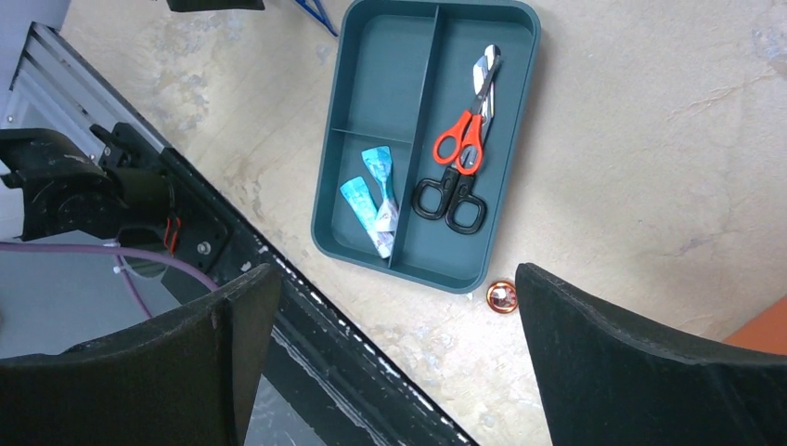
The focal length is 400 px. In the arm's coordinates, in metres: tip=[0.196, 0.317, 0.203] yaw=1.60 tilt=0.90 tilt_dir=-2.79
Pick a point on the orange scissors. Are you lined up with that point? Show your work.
Orange scissors: at (466, 130)
Going straight down, the gripper lands at: (487, 235)
Offset right in the picture ≈ -0.017 m
Offset up in the picture ≈ 0.084 m
Picture right, in the arm's axes = (cos(yaw), sin(yaw)) = (cos(1.60), sin(1.60)) = (-0.029, 1.000)
Picture up, in the arm's axes = (-sin(yaw), cos(yaw)) = (-1.000, -0.029)
Move = offset right × picture right + offset up × picture up = -0.017 × (-0.029, 1.000) + 0.084 × (-1.000, -0.029) = (-0.084, -0.019) m
Goal = tip + move = (0.196, 0.317) + (-0.084, -0.019) = (0.112, 0.298) m
Length of the move = √((-0.084)² + (-0.019)²) = 0.086 m
Lined up (within 0.02 m)? 0.086 ≥ 0.02, so no
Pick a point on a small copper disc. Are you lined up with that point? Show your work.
Small copper disc: at (501, 293)
Going straight down, the gripper lands at: (487, 235)
Offset right in the picture ≈ 0.012 m
Offset up in the picture ≈ -0.046 m
Picture right, in the arm's axes = (cos(yaw), sin(yaw)) = (cos(1.60), sin(1.60)) = (-0.029, 1.000)
Picture up, in the arm's axes = (-sin(yaw), cos(yaw)) = (-1.000, -0.029)
Move = offset right × picture right + offset up × picture up = 0.012 × (-0.029, 1.000) + (-0.046) × (-1.000, -0.029) = (0.046, 0.013) m
Goal = tip + move = (0.196, 0.317) + (0.046, 0.013) = (0.242, 0.330) m
Length of the move = √(0.046² + 0.013²) = 0.048 m
Lined up (within 0.02 m)? 0.048 ≥ 0.02, so no
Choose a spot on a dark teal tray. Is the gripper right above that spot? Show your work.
Dark teal tray: at (414, 44)
Going straight down, the gripper lands at: (487, 235)
Offset right in the picture ≈ -0.060 m
Offset up in the picture ≈ 0.158 m
Picture right, in the arm's axes = (cos(yaw), sin(yaw)) = (cos(1.60), sin(1.60)) = (-0.029, 1.000)
Picture up, in the arm's axes = (-sin(yaw), cos(yaw)) = (-1.000, -0.029)
Move = offset right × picture right + offset up × picture up = -0.060 × (-0.029, 1.000) + 0.158 × (-1.000, -0.029) = (-0.156, -0.065) m
Goal = tip + move = (0.196, 0.317) + (-0.156, -0.065) = (0.040, 0.252) m
Length of the move = √((-0.156)² + (-0.065)²) = 0.169 m
Lined up (within 0.02 m)? 0.169 ≥ 0.02, so no
